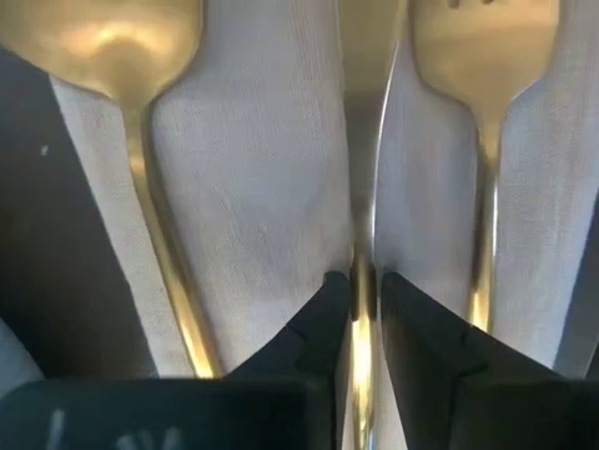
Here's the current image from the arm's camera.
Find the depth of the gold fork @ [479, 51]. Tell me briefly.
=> The z-distance from the camera to the gold fork @ [479, 51] is 76mm.
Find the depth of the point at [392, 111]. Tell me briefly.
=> The z-distance from the camera to the point at [392, 111] is 82mm.
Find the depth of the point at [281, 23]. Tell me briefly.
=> The z-distance from the camera to the point at [281, 23] is 75mm.
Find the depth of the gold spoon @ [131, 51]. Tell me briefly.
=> The z-distance from the camera to the gold spoon @ [131, 51] is 81mm.
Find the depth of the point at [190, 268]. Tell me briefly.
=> The z-distance from the camera to the point at [190, 268] is 106mm.
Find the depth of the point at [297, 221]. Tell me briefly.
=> The z-distance from the camera to the point at [297, 221] is 95mm.
